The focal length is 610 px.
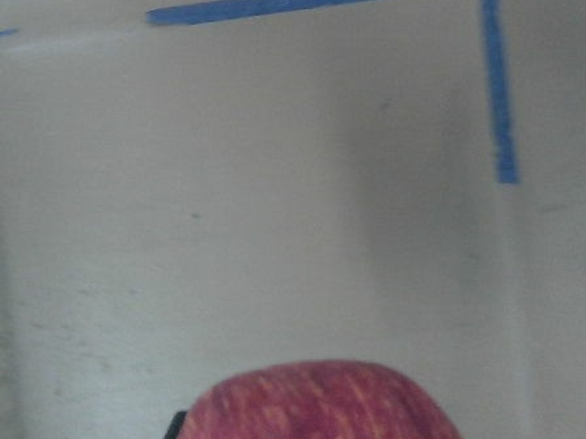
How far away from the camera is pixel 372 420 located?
0.379 ft

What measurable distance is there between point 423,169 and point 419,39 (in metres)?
0.063

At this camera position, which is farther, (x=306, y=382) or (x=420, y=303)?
(x=420, y=303)

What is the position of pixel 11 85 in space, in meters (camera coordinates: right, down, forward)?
(-0.138, -0.066, 0.290)

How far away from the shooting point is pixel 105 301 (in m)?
0.290

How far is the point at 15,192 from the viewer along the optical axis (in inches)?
11.38

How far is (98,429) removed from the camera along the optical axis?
28.9 cm

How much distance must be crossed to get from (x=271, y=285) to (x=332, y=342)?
4.1cm

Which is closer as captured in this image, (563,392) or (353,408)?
(353,408)

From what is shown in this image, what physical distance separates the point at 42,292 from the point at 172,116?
0.106m

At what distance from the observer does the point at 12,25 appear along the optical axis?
29.2cm

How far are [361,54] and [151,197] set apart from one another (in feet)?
0.407

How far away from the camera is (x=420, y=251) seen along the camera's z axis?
0.981 ft

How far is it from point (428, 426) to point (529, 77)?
231 mm

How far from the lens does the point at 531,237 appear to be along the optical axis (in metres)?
0.302

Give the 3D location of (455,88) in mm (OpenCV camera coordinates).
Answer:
(79, -64, 301)

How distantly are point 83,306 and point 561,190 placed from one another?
0.783 feet

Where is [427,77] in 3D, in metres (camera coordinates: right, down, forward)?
(0.065, -0.069, 0.300)

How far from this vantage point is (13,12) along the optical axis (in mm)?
292

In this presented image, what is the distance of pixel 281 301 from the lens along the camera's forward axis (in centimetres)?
29.5
